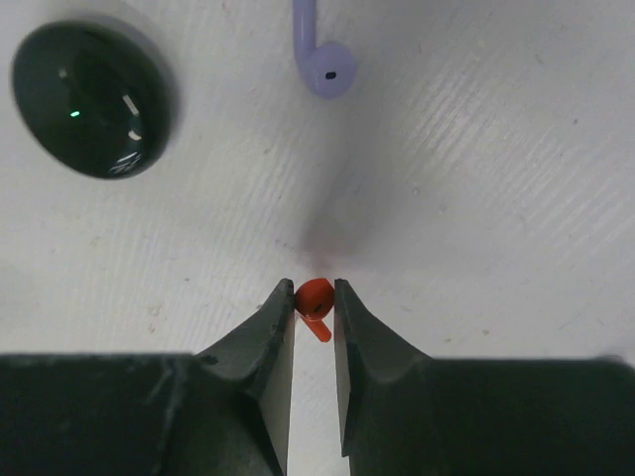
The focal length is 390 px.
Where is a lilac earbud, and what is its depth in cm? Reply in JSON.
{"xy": [327, 66], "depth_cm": 11.3}
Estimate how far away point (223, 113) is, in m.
0.133
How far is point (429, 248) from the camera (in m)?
0.151
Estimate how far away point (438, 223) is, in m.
0.146
